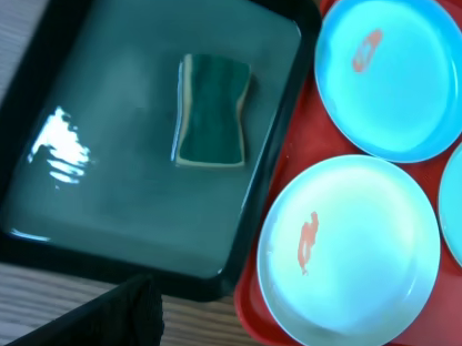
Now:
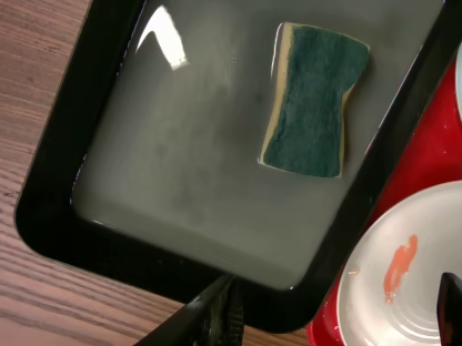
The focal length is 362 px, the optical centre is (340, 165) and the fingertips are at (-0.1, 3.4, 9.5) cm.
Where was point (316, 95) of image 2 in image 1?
[215, 102]
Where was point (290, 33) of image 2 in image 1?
[190, 59]
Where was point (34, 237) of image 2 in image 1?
out of view
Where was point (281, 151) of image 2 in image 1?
[193, 146]
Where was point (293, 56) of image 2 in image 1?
[194, 75]
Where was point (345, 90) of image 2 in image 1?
[237, 98]
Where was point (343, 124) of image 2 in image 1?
[240, 125]
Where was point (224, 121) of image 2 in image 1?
[142, 135]
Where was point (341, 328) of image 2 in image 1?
[271, 309]
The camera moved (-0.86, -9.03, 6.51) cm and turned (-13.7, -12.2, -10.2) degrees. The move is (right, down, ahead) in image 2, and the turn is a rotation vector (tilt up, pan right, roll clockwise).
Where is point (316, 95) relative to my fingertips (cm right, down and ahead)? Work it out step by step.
Match in image 1: (215, 102)
Lens distortion: small
Without the rotation = (215, 102) rotated by (13.7, 12.2, 10.2) degrees = (311, -3)
Shift in y = -3 - 95 = -98 px
Pixels from centre = -3 - 165 = -168 px
Depth = (focal length × move down - pixels from centre × move ahead) / shift = (362 × (-9.03) - (-168) × 6.51) / (-98) = (-3268.86 - (-1093.68)) / (-98) = -2175.18 / (-98) = 22.2 cm
Right of the camera = (x - centre x) × depth / focal length = (316 - 340) × 22.2 / 362 = -1.5 cm
Down from the camera = (y - centre y) × depth / focal length = (95 - 165) × 22.2 / 362 = -4.3 cm
Offset = (right, down, depth) - fingertips = (-1.5, -4.3, 22.2) - (-0.1, 3.4, 9.5) = (-1.4, -7.7, 12.7) cm
Would closing now pinch that exact spot? no
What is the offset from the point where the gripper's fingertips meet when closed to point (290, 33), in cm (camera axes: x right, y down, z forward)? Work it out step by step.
Match in image 1: (190, 59)
Lens distortion: small
Without the rotation = (190, 59) rotated by (13.7, 12.2, 10.2) degrees = (292, -54)
Shift in y = -54 - 33 = -87 px
Pixels from centre = -54 - 165 = -219 px
Depth = (focal length × move down - pixels from centre × move ahead) / shift = (362 × (-9.03) - (-219) × 6.51) / (-87) = (-3268.86 - (-1425.69)) / (-87) = -1843.17 / (-87) = 21.2 cm
Right of the camera = (x - centre x) × depth / focal length = (290 - 340) × 21.2 / 362 = -2.9 cm
Down from the camera = (y - centre y) × depth / focal length = (33 - 165) × 21.2 / 362 = -7.7 cm
Offset = (right, down, depth) - fingertips = (-2.9, -7.7, 21.2) - (-0.1, 3.4, 9.5) = (-2.8, -11.1, 11.7) cm
Would closing now pinch that exact spot? no
